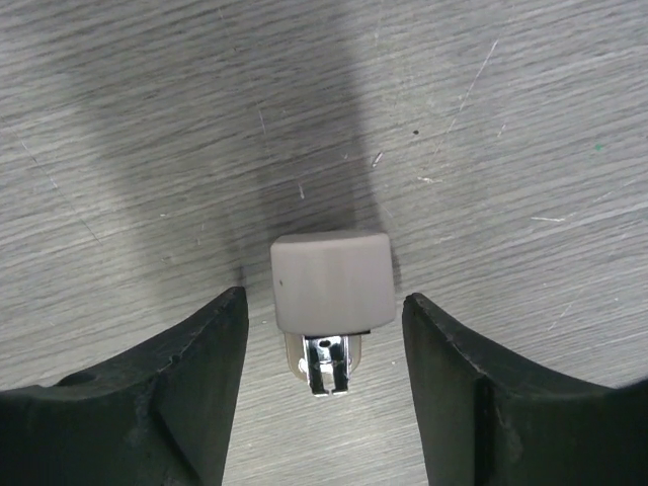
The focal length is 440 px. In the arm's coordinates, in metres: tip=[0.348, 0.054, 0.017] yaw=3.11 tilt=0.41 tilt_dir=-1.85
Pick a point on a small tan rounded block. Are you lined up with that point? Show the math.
Small tan rounded block: at (331, 280)
Where the gripper would land: (324, 301)
Offset right in the picture ≈ 0.000 m
Offset up in the picture ≈ 0.020 m
Picture right, in the arm's axes = (cos(yaw), sin(yaw)) = (cos(3.11), sin(3.11)) = (-1.000, 0.032)
Picture up, in the arm's axes = (-sin(yaw), cos(yaw)) = (-0.032, -1.000)
Move = offset right × picture right + offset up × picture up = 0.000 × (-1.000, 0.032) + 0.020 × (-0.032, -1.000) = (-0.001, -0.020) m
New position = tip + move = (0.348, 0.054) + (-0.001, -0.020) = (0.347, 0.034) m
Distance to move = √((-0.001)² + (-0.020)²) = 0.02002 m
Lined up (within 0.02 m)? 0.02002 ≥ 0.02, so no
